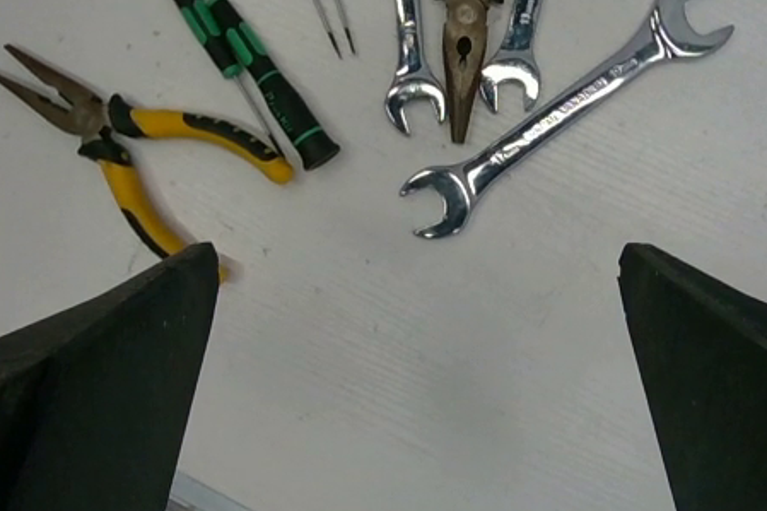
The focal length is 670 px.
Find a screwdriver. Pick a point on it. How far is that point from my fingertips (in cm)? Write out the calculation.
Where the fingertips would meet: pixel (414, 264), depth ≈ 14.9 cm
Screwdriver: pixel (222, 33), depth ≈ 32.1 cm
Ahead = object depth − fingertip depth = 32.1 − 14.9 = 17.2 cm
Right of the fingertips ≈ -9.4 cm
Down from the fingertips ≈ -8.3 cm
Total distance = √(ahead² + right² + down²) = √(17.2² + (-9.4)² + (-8.3)²) = 21.3 cm
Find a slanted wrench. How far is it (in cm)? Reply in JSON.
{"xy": [412, 84], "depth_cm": 32.1}
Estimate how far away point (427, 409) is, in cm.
31.6
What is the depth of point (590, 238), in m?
0.32
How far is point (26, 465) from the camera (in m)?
0.08
